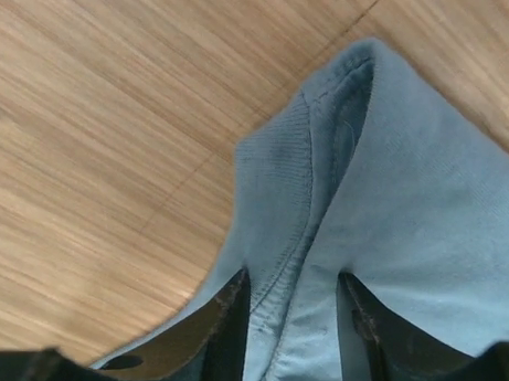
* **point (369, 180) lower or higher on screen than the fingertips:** higher
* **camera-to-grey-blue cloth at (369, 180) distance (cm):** 12.6
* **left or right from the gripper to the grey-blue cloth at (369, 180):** right
